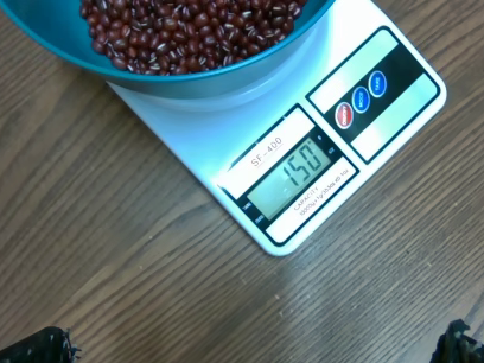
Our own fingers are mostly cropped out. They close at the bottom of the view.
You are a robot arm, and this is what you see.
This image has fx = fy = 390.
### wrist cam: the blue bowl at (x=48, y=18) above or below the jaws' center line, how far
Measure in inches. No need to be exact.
up 3 inches

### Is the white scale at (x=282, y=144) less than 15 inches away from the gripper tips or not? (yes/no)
yes

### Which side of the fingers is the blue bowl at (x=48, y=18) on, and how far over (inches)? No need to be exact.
left 4 inches

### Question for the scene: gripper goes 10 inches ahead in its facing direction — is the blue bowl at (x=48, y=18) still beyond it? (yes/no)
no

